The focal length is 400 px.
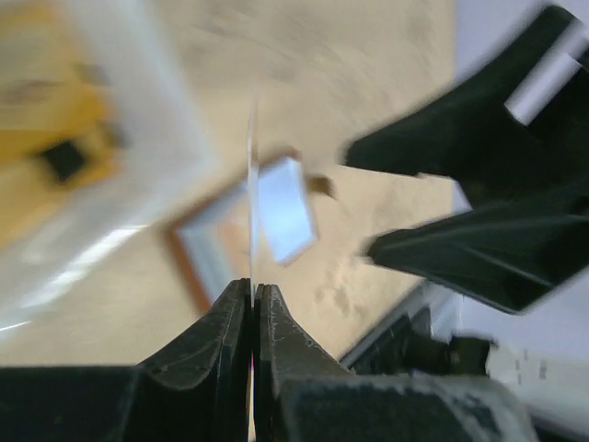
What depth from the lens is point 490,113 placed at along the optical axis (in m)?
0.20

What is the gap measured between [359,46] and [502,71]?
31.1 cm

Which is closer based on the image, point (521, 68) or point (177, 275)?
point (521, 68)

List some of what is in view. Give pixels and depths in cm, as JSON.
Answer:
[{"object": "light blue card", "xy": [285, 206], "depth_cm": 37.4}]

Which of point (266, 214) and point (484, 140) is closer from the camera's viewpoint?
point (484, 140)

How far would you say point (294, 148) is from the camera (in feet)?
1.31

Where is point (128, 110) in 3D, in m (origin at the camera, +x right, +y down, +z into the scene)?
(-0.113, -0.075, 0.262)

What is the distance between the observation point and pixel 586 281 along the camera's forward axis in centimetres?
72.5

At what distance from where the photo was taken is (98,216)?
25.4 centimetres

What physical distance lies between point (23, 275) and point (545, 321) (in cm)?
88.1

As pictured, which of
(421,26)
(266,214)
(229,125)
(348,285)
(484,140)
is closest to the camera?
(484,140)

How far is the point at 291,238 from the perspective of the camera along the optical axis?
0.39m

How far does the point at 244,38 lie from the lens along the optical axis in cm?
33.4

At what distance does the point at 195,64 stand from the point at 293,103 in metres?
0.12

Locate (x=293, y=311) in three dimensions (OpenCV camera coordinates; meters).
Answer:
(-0.002, 0.099, 0.431)

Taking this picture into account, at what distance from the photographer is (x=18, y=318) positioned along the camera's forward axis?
0.734ft

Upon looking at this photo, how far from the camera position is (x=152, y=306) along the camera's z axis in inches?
11.54

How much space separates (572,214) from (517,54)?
0.09 metres
